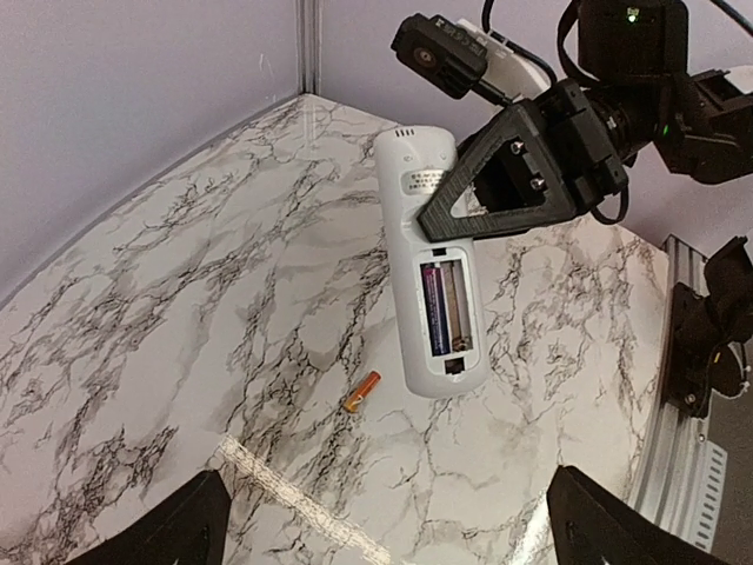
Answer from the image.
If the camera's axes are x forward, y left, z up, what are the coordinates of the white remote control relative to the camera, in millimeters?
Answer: (193, -25, 4)
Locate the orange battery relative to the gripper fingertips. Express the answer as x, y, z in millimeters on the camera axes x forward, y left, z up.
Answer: (246, 15, -29)
